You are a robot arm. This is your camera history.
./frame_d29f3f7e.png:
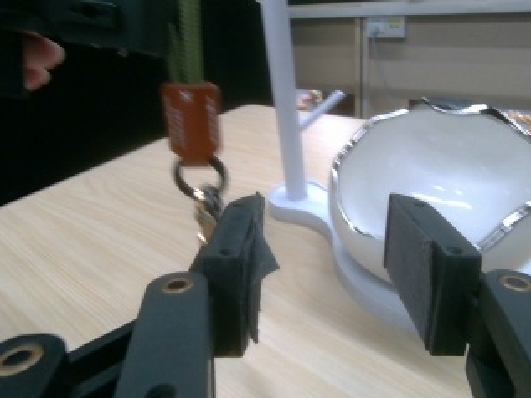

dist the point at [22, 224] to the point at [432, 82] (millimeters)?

1543 mm

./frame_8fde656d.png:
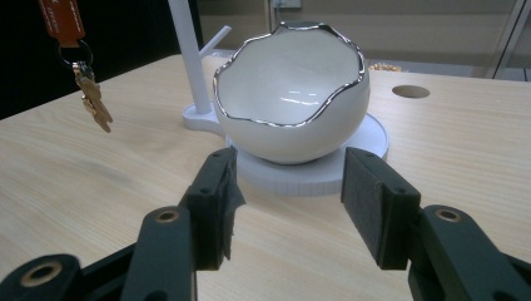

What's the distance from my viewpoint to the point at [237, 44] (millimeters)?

1760 mm

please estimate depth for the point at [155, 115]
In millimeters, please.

387 mm

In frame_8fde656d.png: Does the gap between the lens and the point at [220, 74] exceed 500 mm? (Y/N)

N

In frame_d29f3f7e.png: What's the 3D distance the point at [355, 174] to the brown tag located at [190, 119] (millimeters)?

135 mm

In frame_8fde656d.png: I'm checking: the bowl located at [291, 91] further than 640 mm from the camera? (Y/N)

N

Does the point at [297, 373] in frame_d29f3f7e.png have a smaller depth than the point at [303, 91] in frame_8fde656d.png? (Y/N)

Y

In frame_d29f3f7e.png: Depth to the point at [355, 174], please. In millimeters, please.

255 mm

